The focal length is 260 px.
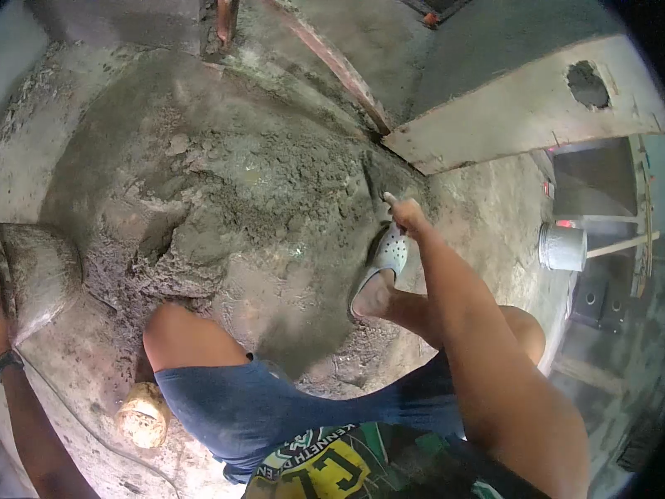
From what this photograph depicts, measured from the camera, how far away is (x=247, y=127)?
0.592 m

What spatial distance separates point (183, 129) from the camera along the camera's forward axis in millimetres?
534

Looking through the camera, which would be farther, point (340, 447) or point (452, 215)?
point (452, 215)

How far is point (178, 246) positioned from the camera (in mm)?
481

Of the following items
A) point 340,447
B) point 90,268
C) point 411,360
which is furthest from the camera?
point 411,360

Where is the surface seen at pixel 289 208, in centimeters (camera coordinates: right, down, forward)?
(-10.9, -10.4, 64.2)

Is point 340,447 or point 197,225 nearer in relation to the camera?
point 340,447

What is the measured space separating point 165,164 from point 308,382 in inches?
29.26

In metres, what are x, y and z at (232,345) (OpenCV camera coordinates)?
(-0.166, 0.163, 0.387)

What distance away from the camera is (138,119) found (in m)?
0.497

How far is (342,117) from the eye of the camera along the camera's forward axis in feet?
2.401

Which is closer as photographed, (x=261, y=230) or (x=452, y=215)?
(x=261, y=230)

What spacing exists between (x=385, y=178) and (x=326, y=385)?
0.658 metres

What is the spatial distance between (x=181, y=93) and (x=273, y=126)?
30.0 centimetres

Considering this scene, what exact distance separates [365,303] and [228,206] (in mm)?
434

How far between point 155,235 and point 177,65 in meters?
0.541

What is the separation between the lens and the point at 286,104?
650 mm

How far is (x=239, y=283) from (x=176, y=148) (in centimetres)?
39.8

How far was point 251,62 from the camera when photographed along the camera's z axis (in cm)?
61.9

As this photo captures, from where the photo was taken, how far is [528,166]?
4.172 feet

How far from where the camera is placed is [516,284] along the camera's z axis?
1.211 metres

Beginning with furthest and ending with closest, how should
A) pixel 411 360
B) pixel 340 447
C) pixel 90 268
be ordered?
pixel 411 360 → pixel 90 268 → pixel 340 447

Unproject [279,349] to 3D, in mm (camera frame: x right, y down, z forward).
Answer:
(-145, 281, 668)
